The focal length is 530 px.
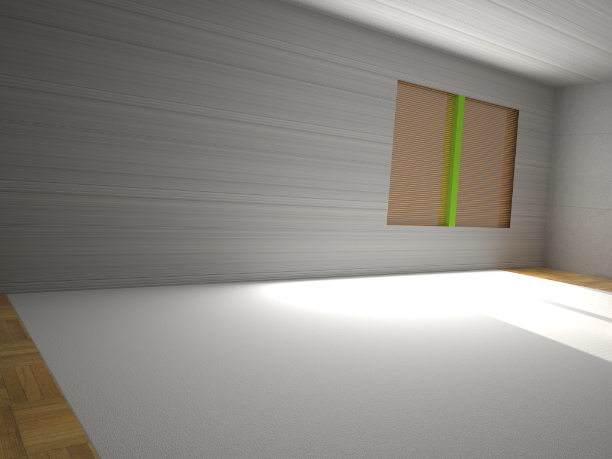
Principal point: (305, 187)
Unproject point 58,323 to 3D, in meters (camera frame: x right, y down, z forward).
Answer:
(-1.75, 0.96, 3.73)

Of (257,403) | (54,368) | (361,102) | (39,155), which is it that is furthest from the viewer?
(361,102)

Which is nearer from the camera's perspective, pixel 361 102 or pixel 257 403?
pixel 257 403

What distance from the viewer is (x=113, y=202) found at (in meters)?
4.93

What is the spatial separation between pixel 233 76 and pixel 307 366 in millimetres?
3353

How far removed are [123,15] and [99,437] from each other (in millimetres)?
3867

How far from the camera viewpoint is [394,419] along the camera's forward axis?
2584mm

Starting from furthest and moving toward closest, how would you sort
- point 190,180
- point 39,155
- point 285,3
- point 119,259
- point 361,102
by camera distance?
point 361,102
point 285,3
point 190,180
point 119,259
point 39,155

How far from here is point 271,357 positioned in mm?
3366

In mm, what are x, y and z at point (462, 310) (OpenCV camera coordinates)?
(1540, 1210, 5186)

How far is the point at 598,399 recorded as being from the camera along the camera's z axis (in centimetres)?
306

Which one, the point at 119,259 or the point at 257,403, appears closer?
the point at 257,403

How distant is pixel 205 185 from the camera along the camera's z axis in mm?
5461

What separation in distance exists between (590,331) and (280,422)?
3.49 meters

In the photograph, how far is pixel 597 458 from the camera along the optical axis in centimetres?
234

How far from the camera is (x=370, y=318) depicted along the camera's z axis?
4586mm

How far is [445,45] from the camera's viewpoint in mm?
7177

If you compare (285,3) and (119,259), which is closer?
(119,259)

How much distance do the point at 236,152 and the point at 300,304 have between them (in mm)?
1779

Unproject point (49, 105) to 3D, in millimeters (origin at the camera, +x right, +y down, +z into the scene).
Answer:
(-2222, -708, 4573)

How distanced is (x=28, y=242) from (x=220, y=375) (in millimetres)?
2512

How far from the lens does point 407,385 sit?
120 inches

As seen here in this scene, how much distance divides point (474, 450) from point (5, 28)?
4537mm
